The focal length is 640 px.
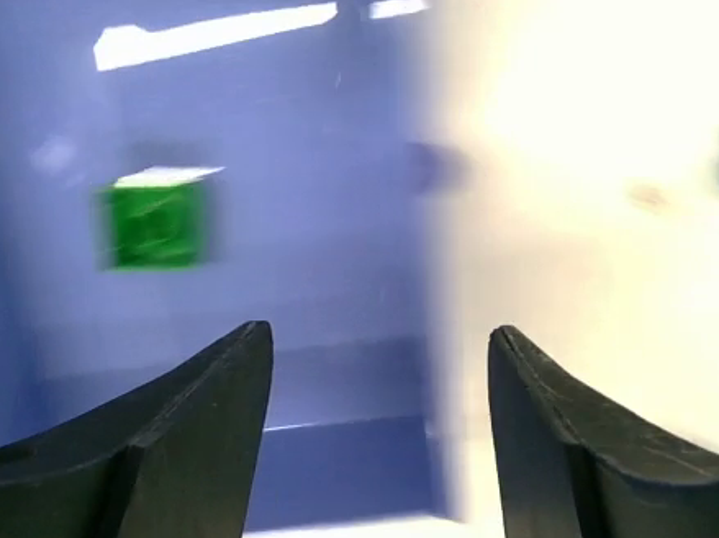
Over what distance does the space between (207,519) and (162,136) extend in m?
0.175

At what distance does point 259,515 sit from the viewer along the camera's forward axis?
223 mm

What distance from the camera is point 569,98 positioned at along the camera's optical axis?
242mm

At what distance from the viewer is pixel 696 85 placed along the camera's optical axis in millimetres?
239

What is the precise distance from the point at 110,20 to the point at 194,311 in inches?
4.47

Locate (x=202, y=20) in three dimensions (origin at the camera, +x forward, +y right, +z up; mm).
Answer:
(235, -57, 91)

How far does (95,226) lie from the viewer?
255 mm

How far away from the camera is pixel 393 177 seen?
249 millimetres

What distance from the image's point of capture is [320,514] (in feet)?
0.722

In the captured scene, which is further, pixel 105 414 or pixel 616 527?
pixel 105 414

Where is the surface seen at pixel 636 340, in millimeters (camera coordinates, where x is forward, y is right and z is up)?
(267, 119, -31)

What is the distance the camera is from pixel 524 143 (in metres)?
0.247

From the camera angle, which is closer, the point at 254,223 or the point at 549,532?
the point at 549,532

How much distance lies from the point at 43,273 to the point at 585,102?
0.224m

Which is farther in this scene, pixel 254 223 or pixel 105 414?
pixel 254 223

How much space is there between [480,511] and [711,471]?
244 millimetres

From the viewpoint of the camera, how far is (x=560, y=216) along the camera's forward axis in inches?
10.01

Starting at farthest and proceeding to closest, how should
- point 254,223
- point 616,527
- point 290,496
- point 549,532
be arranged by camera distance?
point 254,223
point 290,496
point 549,532
point 616,527

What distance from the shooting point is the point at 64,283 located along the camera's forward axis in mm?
261

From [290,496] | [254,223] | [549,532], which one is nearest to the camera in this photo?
[549,532]

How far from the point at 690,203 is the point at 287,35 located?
0.172 meters

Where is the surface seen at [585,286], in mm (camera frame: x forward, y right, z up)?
(262, 94, -7)
